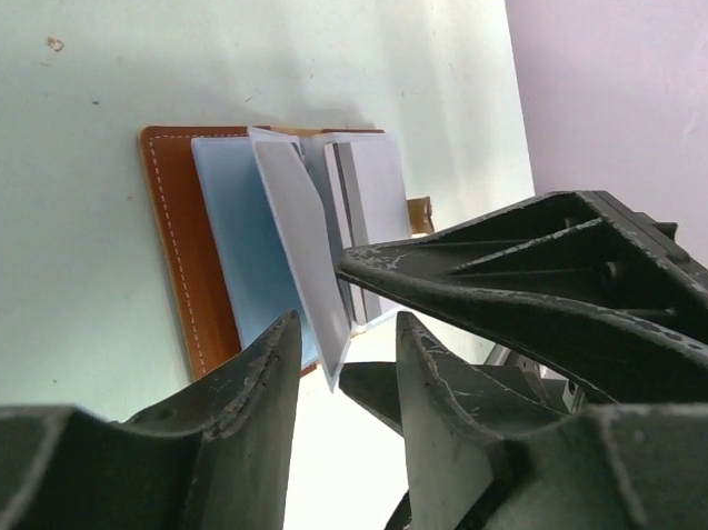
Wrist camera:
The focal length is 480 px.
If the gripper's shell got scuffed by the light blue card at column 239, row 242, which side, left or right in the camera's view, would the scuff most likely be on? left
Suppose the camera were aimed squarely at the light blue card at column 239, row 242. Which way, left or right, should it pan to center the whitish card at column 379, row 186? right
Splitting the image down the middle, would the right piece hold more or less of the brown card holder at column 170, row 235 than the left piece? less
